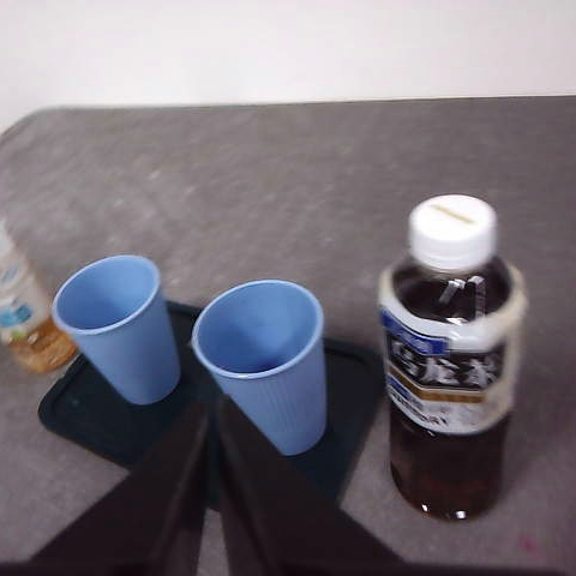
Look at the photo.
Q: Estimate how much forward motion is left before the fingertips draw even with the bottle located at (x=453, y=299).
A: Along where the gripper points, the separation between its tips and the bottle located at (x=453, y=299) is 4 inches.
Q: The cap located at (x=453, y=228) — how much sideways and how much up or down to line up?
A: To face the cap located at (x=453, y=228) head-on, the hand should translate 4 inches to the right and 1 inch up.
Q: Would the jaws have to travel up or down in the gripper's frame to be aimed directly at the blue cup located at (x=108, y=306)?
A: In the gripper frame, pointing straight at the blue cup located at (x=108, y=306) requires the gripper to move down.
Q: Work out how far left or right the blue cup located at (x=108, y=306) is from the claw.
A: The side offset from the fingertips to the blue cup located at (x=108, y=306) works out to 3 inches to the left.
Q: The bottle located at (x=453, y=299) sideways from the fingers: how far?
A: The left/right displacement of the bottle located at (x=453, y=299) relative to the tool tip is 4 inches to the right.
